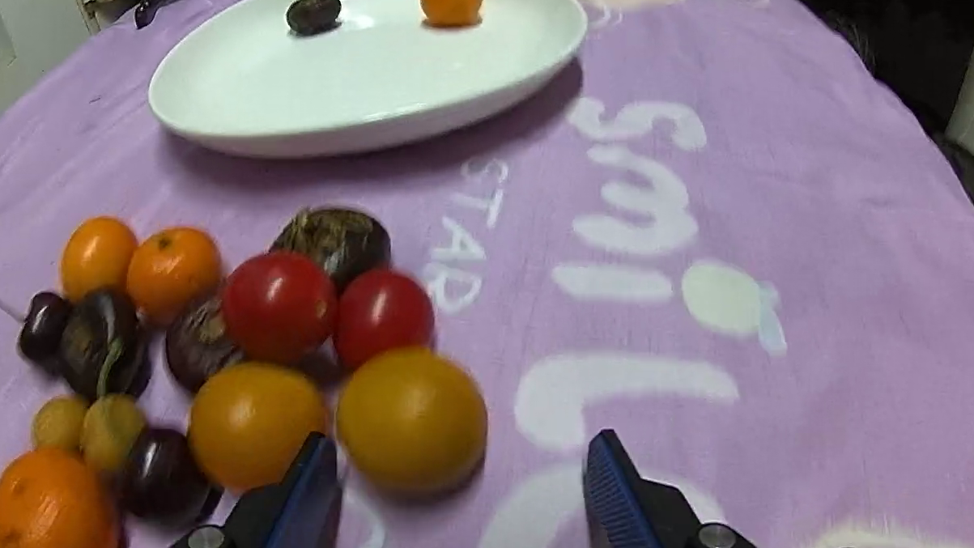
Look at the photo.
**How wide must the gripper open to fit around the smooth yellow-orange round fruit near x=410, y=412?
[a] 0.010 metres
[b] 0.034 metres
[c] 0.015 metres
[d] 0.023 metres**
b

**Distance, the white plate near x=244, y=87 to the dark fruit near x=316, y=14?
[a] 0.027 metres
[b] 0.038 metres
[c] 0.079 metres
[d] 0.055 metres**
c

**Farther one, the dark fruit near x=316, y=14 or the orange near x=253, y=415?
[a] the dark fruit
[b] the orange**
a

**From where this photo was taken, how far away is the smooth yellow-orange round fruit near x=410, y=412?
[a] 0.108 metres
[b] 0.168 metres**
a

